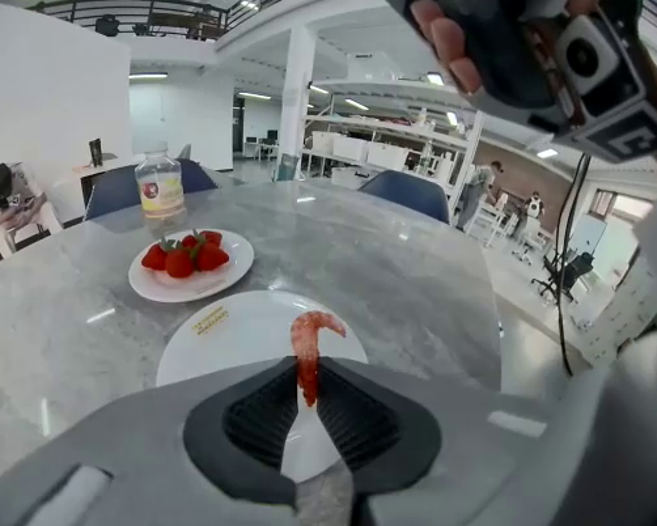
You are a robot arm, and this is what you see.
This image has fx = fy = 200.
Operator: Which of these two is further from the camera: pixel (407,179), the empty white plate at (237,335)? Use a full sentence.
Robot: Between pixel (407,179) and the empty white plate at (237,335), the one lying at greater depth is pixel (407,179).
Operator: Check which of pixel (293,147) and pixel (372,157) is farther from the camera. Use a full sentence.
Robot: Of the pair pixel (293,147) and pixel (372,157), the one farther out is pixel (293,147).
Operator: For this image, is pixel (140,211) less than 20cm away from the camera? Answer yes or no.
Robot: no
